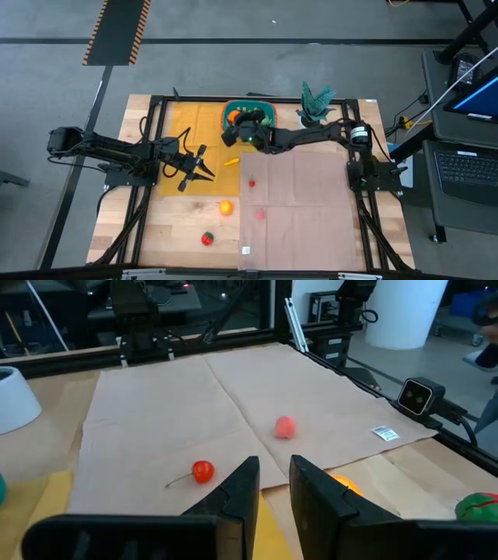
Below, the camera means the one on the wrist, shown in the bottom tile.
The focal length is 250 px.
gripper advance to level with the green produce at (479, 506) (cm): 7.5
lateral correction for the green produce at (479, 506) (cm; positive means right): 17.9
